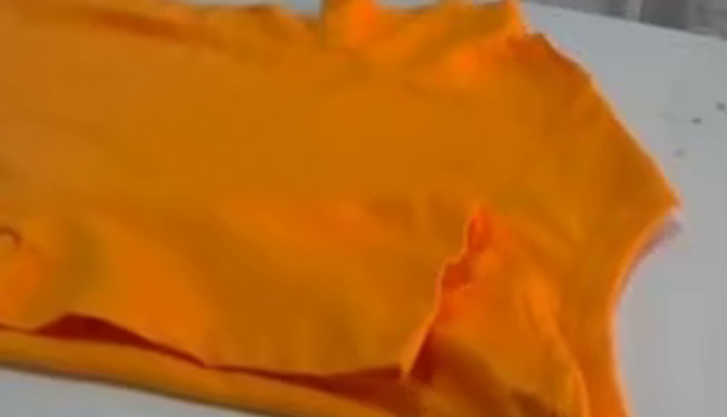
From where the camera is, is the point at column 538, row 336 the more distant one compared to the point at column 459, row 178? No
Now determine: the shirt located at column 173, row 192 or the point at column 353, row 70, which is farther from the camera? The point at column 353, row 70
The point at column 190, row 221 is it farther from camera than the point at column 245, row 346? Yes
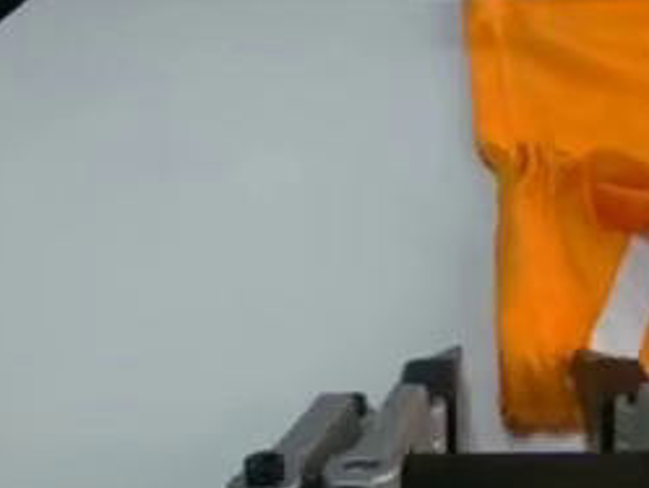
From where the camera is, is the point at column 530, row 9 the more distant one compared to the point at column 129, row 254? Yes
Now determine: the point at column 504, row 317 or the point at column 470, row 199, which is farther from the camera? The point at column 470, row 199
